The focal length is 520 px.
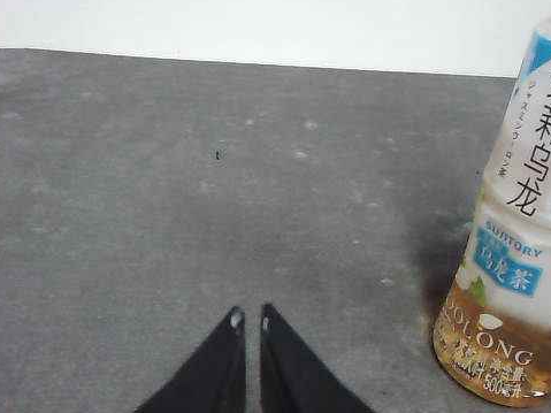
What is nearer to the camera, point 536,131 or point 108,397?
point 536,131

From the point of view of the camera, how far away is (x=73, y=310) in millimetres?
299

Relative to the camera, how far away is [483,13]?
27.47 inches

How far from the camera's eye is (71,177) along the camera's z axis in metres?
0.42

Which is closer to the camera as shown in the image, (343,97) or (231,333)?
(231,333)

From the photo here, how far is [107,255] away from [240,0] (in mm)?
444

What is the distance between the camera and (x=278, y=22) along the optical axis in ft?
2.24

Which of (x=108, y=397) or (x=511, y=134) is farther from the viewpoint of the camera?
(x=108, y=397)

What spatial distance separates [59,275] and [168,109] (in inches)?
10.91

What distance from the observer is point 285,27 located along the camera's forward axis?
27.02 inches

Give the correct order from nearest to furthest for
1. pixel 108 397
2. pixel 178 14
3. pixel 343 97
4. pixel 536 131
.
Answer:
1. pixel 536 131
2. pixel 108 397
3. pixel 343 97
4. pixel 178 14

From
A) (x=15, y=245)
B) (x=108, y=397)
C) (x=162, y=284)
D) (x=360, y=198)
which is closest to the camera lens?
(x=108, y=397)

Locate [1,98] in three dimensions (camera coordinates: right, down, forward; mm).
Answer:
(-294, -116, 550)

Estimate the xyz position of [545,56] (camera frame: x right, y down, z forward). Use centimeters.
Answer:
(10.1, -5.6, 19.9)

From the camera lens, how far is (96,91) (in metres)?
0.59

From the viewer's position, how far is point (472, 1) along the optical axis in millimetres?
688

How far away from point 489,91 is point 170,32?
42.0cm

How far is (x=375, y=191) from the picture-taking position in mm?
442

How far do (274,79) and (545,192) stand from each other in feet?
1.61

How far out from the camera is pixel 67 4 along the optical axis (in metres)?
0.65

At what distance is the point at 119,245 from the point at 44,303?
0.06 metres

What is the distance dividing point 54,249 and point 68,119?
21.8cm

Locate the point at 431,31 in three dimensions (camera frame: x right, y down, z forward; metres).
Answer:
(0.208, -0.234, 0.705)
